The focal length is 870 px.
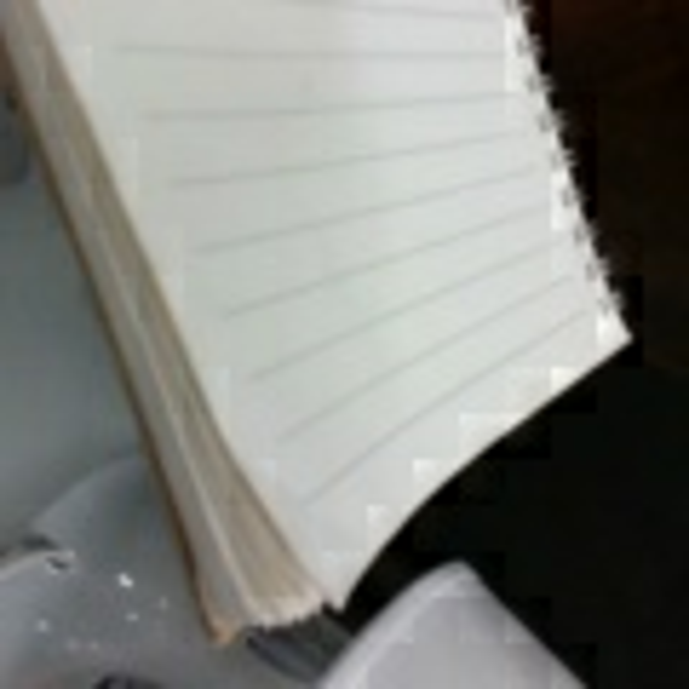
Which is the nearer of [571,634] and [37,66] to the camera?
[37,66]

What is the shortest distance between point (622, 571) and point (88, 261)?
636 mm

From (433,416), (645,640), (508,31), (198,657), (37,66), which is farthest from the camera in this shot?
(645,640)

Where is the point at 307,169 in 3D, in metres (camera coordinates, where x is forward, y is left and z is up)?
(0.124, 0.009, 0.029)

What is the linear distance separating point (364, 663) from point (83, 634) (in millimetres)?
162

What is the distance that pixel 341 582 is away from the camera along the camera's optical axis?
4.17 inches

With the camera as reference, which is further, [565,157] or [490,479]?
[490,479]

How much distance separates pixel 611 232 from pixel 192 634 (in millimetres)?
254

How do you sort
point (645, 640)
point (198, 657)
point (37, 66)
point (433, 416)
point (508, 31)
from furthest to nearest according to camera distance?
point (645, 640)
point (198, 657)
point (508, 31)
point (433, 416)
point (37, 66)

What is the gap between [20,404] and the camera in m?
0.322

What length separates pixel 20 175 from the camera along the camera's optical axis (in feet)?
0.902

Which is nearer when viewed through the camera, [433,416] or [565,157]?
[433,416]

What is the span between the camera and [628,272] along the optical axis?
0.392m

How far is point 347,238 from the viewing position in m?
0.128

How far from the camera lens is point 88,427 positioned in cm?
35.7

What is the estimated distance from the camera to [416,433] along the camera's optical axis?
0.431 ft

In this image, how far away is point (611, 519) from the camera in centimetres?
66.6

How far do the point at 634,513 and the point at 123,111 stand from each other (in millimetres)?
614

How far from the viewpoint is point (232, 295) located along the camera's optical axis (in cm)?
10.5

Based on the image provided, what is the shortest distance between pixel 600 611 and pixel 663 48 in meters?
0.463

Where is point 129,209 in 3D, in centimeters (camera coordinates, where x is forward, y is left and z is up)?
(9.5, 2.6, 1.8)

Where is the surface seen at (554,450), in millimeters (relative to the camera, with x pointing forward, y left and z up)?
(680, -142, -62)
